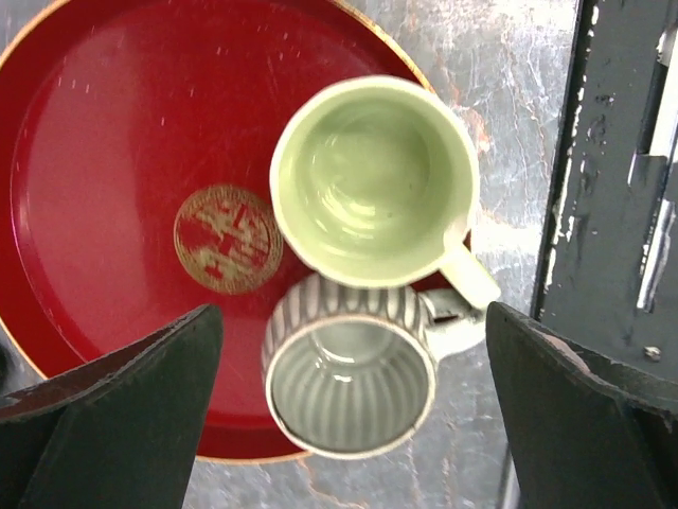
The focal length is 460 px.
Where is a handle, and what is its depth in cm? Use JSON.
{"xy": [464, 270], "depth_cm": 20.7}
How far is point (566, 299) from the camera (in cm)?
29.8
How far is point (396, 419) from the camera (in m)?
0.255
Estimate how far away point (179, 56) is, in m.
0.261
